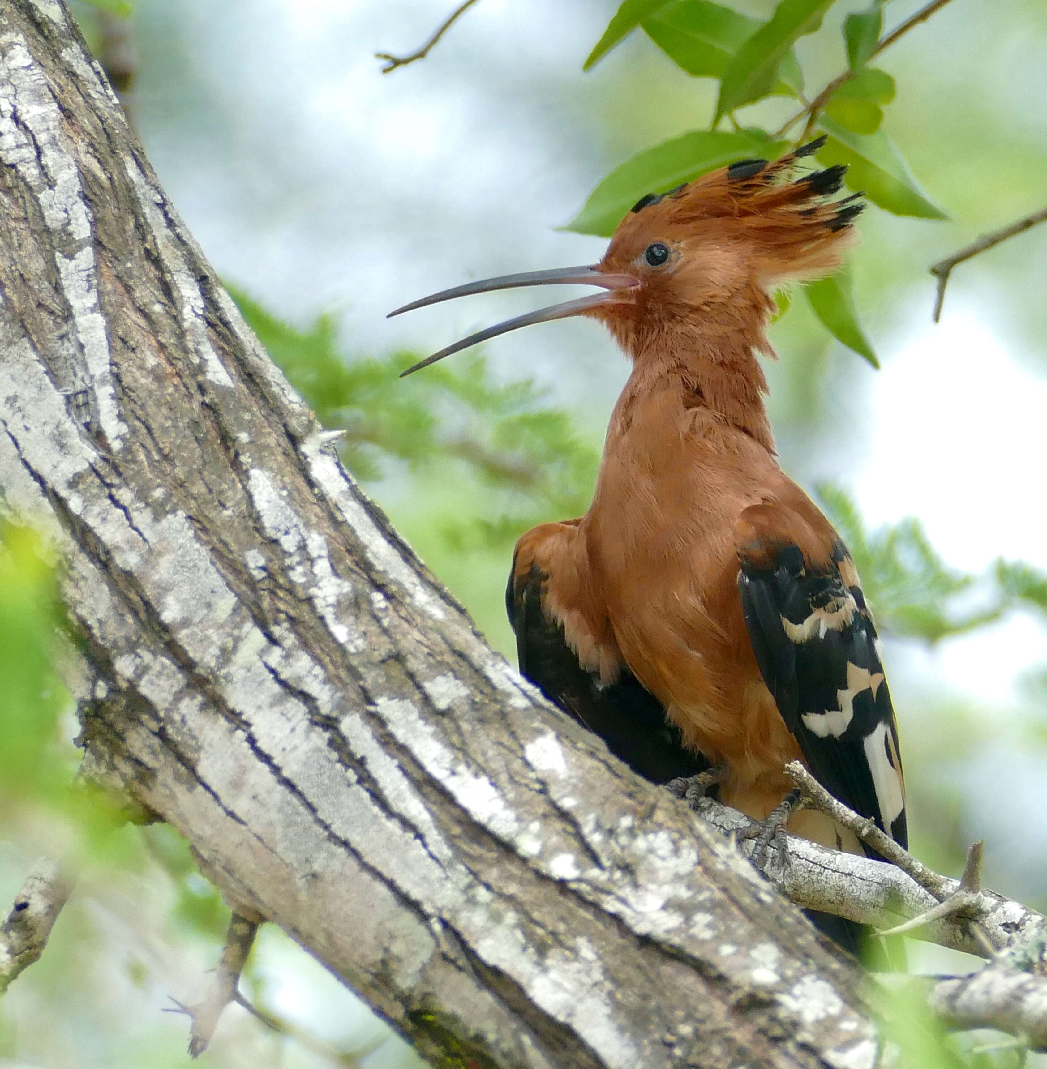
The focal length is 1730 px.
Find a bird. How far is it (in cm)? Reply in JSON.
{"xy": [711, 522], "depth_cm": 35.3}
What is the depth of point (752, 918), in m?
0.260
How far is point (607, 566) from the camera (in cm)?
36.0
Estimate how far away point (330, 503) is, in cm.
28.4
